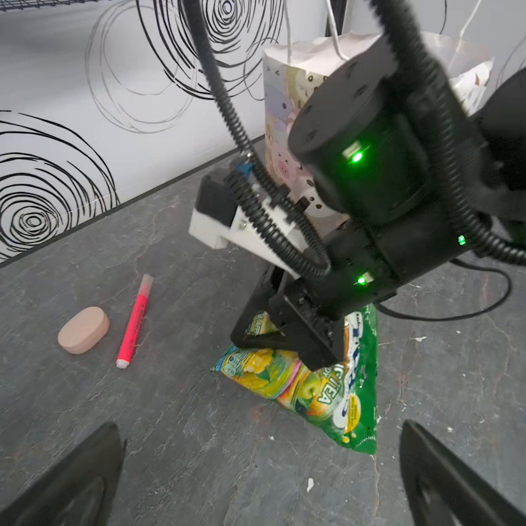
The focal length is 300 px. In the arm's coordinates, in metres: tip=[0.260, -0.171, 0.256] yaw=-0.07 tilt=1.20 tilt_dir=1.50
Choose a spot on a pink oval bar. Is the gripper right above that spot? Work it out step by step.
Pink oval bar: pixel (83, 329)
Going straight down, the gripper lands at: (262, 509)
Error right in the picture: about -0.227 m
Error up in the picture: about 0.168 m
Picture right, in the arm's axes = (cos(yaw), sin(yaw)) = (cos(-0.07), sin(-0.07)) = (0.998, -0.070)
Picture up, in the arm's axes = (-sin(yaw), cos(yaw)) = (0.070, 0.998)
Move = error right * picture right + error up * picture up = -0.227 * (0.998, -0.070) + 0.168 * (0.070, 0.998) = (-0.215, 0.184) m
New position = tip + move = (0.260, -0.171) + (-0.215, 0.184) = (0.045, 0.013) m
Distance to move = sqrt((-0.215)^2 + 0.184^2) = 0.283 m
Lined up (within 0.02 m)? 0.283 >= 0.02, so no
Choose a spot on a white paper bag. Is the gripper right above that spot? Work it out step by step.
White paper bag: pixel (280, 125)
Going straight down, the gripper lands at: (262, 509)
Error right in the picture: about 0.020 m
Error up in the picture: about 0.311 m
Picture right, in the arm's axes = (cos(yaw), sin(yaw)) = (cos(-0.07), sin(-0.07)) = (0.998, -0.070)
Picture up, in the arm's axes = (-sin(yaw), cos(yaw)) = (0.070, 0.998)
Move = error right * picture right + error up * picture up = 0.020 * (0.998, -0.070) + 0.311 * (0.070, 0.998) = (0.042, 0.309) m
New position = tip + move = (0.260, -0.171) + (0.042, 0.309) = (0.302, 0.138) m
Distance to move = sqrt(0.042^2 + 0.309^2) = 0.312 m
Lined up (within 0.02 m)? 0.312 >= 0.02, so no
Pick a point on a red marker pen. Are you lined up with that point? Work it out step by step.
Red marker pen: pixel (134, 322)
Going straight down, the gripper lands at: (262, 509)
Error right in the picture: about -0.171 m
Error up in the picture: about 0.185 m
Picture right, in the arm's axes = (cos(yaw), sin(yaw)) = (cos(-0.07), sin(-0.07)) = (0.998, -0.070)
Picture up, in the arm's axes = (-sin(yaw), cos(yaw)) = (0.070, 0.998)
Move = error right * picture right + error up * picture up = -0.171 * (0.998, -0.070) + 0.185 * (0.070, 0.998) = (-0.158, 0.197) m
New position = tip + move = (0.260, -0.171) + (-0.158, 0.197) = (0.102, 0.026) m
Distance to move = sqrt((-0.158)^2 + 0.197^2) = 0.253 m
Lined up (within 0.02 m)? 0.253 >= 0.02, so no
